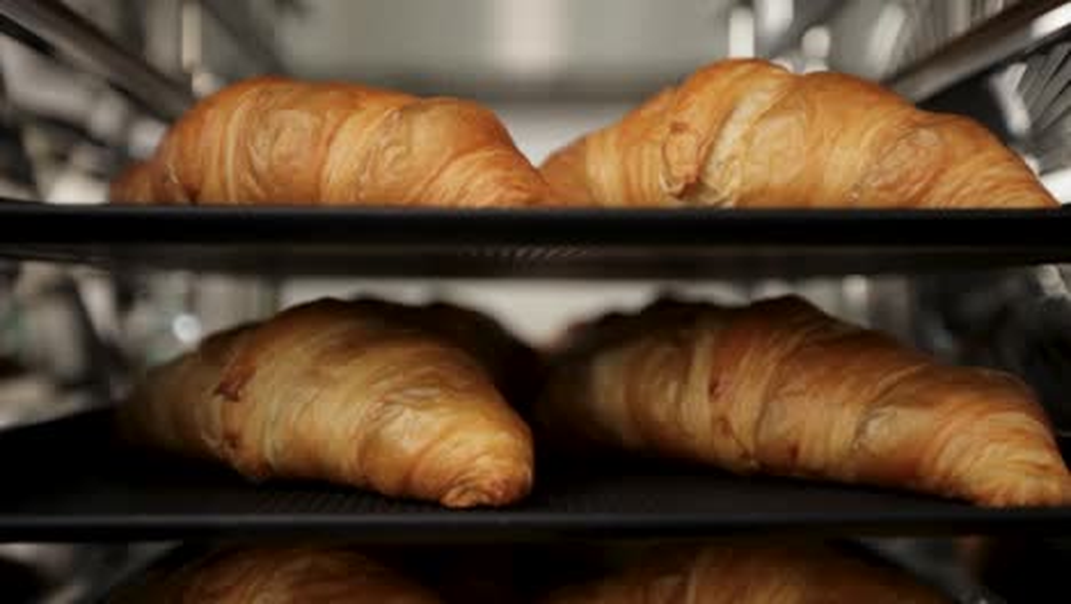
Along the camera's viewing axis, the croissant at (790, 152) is 52 centimetres out.
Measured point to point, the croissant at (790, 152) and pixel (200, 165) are 18 centimetres apart.
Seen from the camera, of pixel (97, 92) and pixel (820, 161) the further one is pixel (97, 92).
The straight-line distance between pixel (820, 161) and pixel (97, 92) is 26 centimetres.
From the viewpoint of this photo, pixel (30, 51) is 57 centimetres away.
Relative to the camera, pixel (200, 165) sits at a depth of 53 centimetres.
